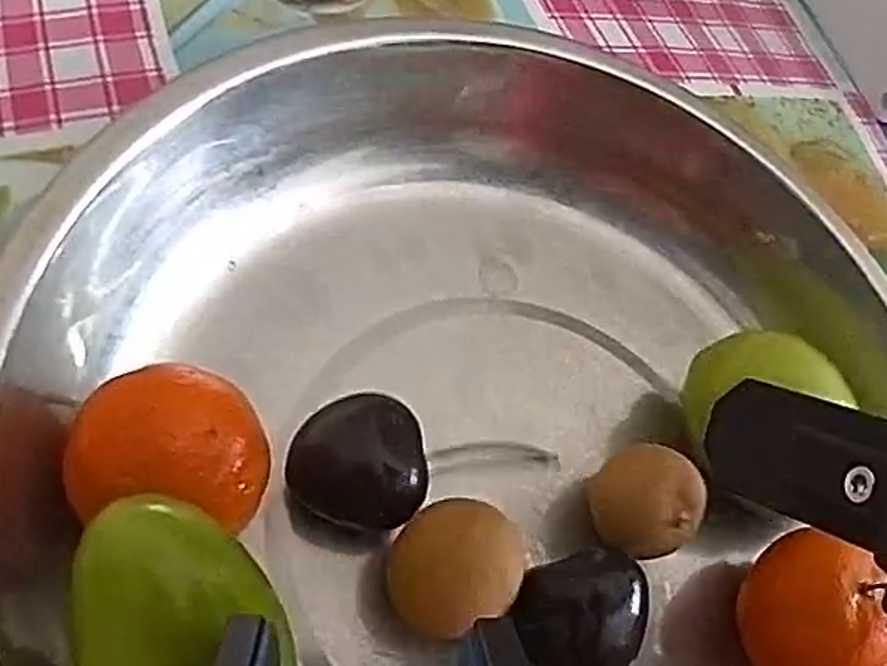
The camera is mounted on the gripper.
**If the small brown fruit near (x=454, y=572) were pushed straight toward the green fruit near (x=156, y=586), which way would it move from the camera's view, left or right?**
left

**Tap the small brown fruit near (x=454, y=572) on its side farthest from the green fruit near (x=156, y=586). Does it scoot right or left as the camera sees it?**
left

